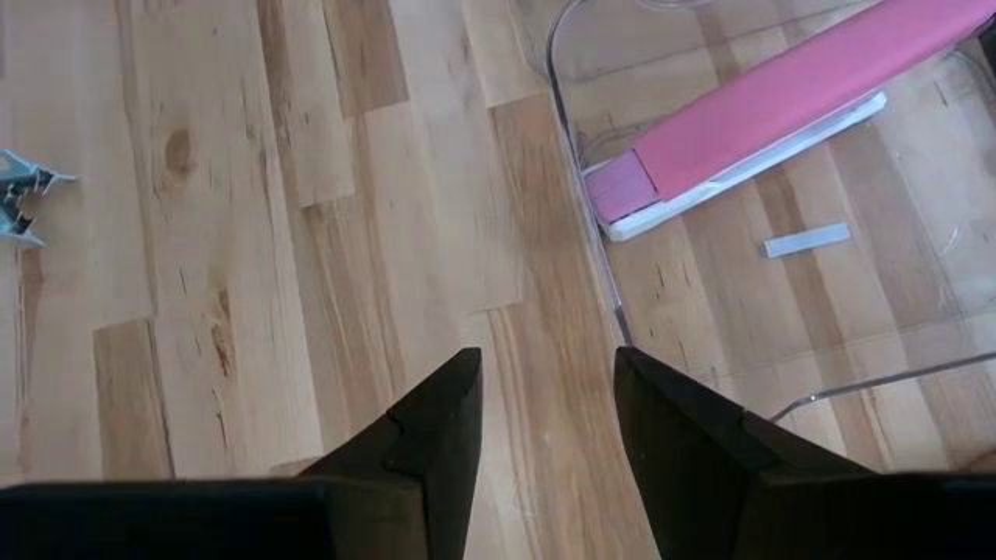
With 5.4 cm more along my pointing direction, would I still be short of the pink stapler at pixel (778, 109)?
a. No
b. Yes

b

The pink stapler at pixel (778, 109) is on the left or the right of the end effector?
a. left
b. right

b

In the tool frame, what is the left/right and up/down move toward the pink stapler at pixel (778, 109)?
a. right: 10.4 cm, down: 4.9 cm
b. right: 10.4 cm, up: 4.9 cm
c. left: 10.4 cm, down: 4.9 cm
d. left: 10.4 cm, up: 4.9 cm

b

